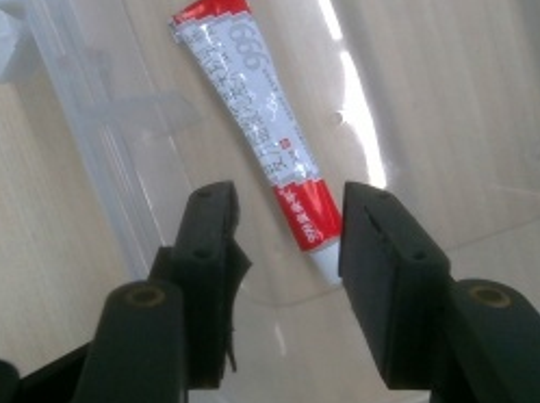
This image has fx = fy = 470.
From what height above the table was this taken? It's 20.8 centimetres up.
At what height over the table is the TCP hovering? The drop is 9.8 centimetres.
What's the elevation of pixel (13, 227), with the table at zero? It's 0.0 centimetres up.
